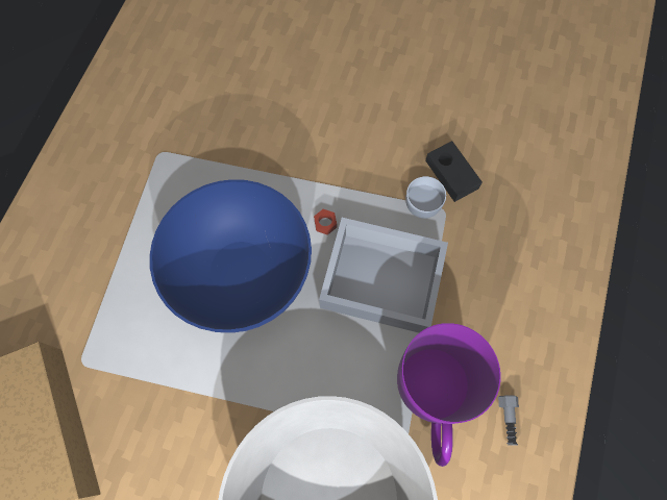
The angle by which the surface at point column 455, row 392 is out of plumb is 90 deg.
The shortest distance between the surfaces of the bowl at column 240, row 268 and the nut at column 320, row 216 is 0.033 meters.
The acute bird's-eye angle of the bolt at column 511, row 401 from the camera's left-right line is 89 deg.
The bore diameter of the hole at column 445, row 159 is 0.018 meters.
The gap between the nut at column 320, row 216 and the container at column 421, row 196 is 0.089 meters.
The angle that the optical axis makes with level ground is 71 deg.
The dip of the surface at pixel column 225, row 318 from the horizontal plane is 47 deg.
